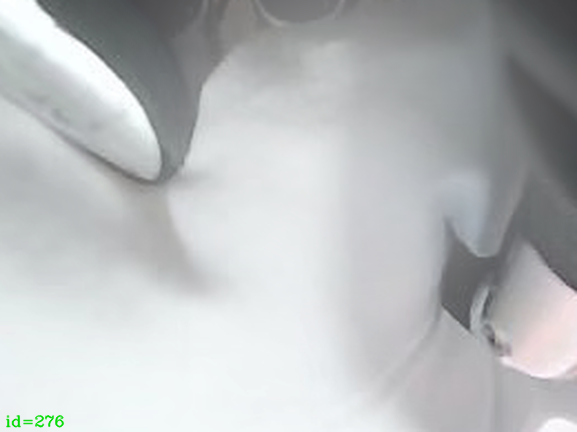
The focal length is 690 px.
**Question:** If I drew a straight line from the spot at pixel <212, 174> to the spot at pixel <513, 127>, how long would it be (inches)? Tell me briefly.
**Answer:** Around 2.2 inches.

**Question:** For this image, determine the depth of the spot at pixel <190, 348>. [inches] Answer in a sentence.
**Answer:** It's about 5.2 inches away.

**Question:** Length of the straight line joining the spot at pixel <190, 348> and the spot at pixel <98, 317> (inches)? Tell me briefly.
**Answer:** Looks like 0.7 inches.

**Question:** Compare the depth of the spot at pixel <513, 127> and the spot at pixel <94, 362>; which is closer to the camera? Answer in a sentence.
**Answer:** It looks like the spot at pixel <513, 127> is nearer.

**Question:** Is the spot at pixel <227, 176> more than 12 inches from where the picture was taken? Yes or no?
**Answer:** No

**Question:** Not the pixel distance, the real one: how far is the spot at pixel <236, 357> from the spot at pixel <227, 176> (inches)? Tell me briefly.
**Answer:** ~1.4 inches

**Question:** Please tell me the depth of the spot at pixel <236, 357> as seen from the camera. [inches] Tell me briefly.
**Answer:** 5.3 inches, roughly.

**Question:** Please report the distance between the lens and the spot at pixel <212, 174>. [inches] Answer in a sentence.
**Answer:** The spot at pixel <212, 174> sits about 5.1 inches away.

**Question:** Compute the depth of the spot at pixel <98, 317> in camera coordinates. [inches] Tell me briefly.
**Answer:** Looks like 5.2 inches.

